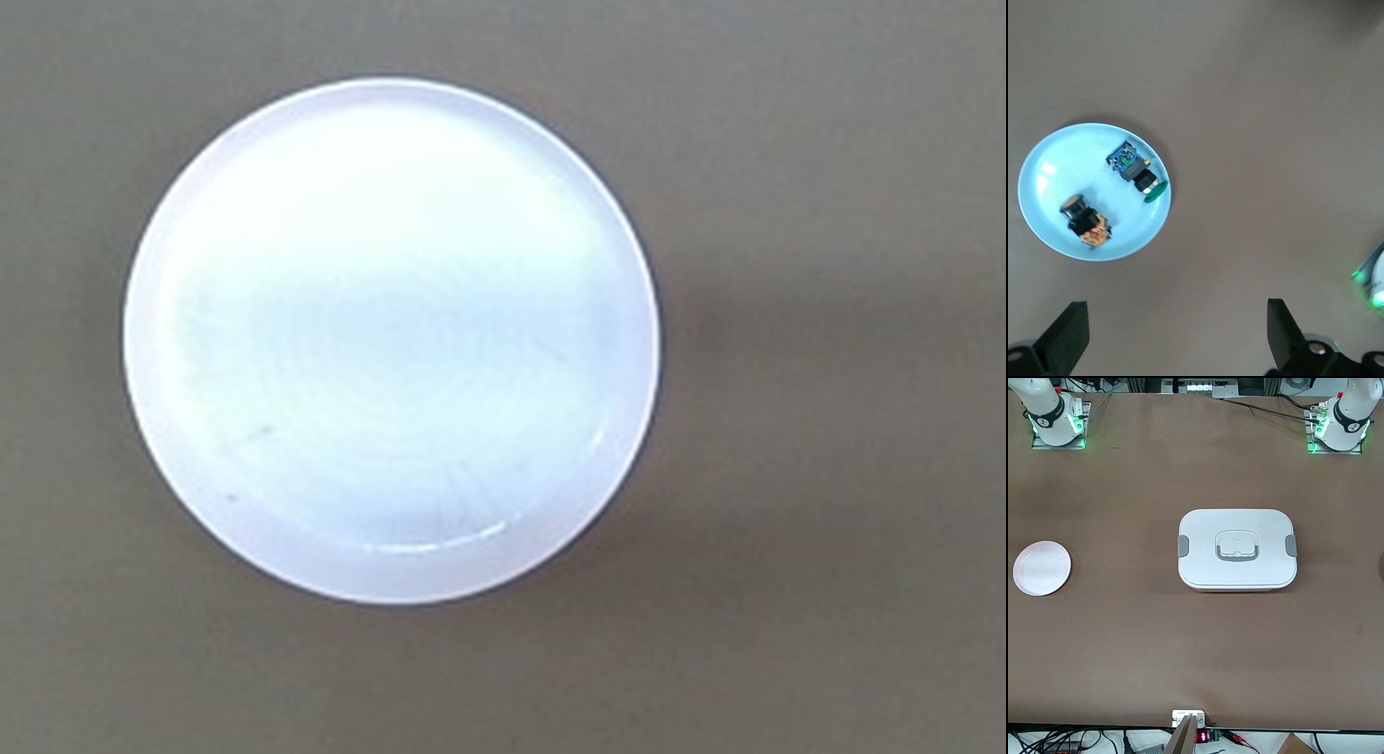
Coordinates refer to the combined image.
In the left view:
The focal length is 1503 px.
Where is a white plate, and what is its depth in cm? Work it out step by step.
Position in the image: (396, 338)
Endpoints: (125, 342), (659, 342)
Size in the image = 659 - 125 = 534 px
Real size ≈ 18.5 cm
Distance = focal length × real size / size in the image = 1503 × 18.5 / 534 = 52.1 cm
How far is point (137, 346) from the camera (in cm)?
51.8
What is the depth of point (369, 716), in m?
0.56
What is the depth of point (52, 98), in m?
0.52
